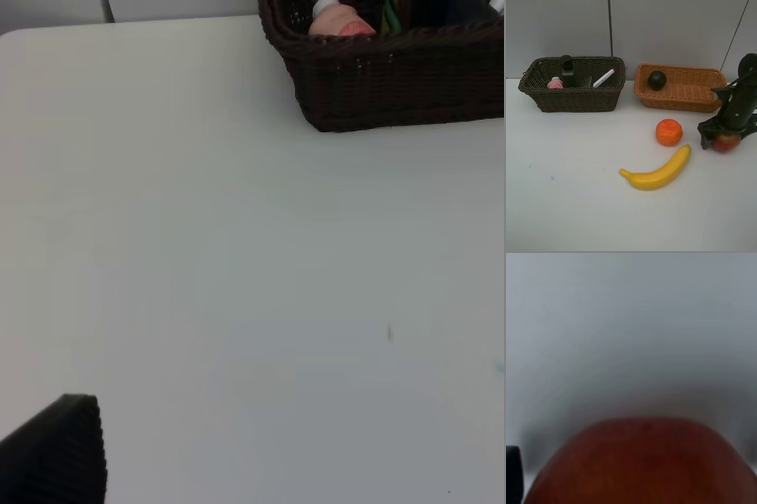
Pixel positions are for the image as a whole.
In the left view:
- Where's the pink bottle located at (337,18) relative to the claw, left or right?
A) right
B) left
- A
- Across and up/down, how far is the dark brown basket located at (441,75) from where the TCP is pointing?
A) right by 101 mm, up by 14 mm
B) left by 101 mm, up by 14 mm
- A
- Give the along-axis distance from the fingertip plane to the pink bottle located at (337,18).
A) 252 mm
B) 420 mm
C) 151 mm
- B
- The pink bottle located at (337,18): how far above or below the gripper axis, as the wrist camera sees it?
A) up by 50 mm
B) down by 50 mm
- A
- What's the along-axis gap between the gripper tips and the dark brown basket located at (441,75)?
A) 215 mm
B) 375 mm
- B
